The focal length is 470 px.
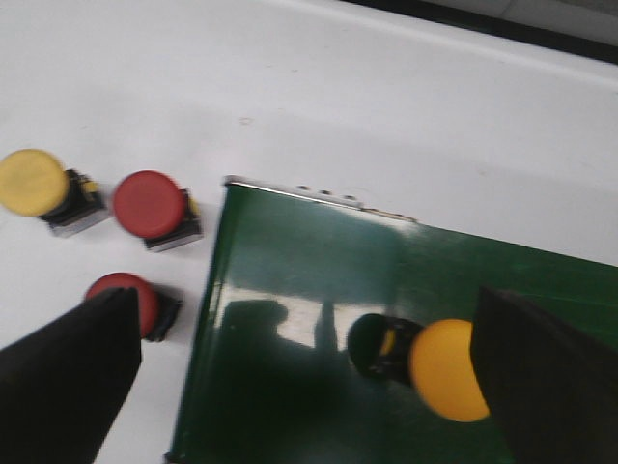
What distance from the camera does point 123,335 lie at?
0.301 ft

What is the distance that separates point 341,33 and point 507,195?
181 millimetres

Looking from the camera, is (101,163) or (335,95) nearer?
(101,163)

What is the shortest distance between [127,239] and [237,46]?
167mm

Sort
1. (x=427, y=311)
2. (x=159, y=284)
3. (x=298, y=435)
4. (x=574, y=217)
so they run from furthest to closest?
(x=574, y=217) > (x=159, y=284) > (x=427, y=311) > (x=298, y=435)

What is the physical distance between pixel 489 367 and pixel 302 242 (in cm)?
17.8

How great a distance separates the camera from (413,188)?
0.351 m

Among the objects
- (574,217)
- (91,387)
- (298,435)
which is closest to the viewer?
(91,387)

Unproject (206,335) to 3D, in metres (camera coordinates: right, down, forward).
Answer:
(-0.056, 0.067, 0.254)

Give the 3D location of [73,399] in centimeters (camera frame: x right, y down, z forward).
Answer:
(-3.7, 3.0, 7.5)

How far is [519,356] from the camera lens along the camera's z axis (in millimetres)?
86

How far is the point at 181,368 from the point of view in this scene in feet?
1.021

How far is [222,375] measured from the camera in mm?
250

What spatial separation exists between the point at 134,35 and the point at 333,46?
15.3 cm

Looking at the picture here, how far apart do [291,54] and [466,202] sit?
17.6cm

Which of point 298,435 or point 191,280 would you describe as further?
point 191,280

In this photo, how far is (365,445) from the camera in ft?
0.820

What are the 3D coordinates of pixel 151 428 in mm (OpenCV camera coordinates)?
(-101, 138, 303)

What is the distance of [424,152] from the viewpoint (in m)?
0.361

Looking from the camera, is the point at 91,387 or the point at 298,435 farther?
the point at 298,435

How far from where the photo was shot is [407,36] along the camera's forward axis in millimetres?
387

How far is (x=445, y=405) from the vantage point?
0.641 feet

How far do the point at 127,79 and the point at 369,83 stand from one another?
0.183m
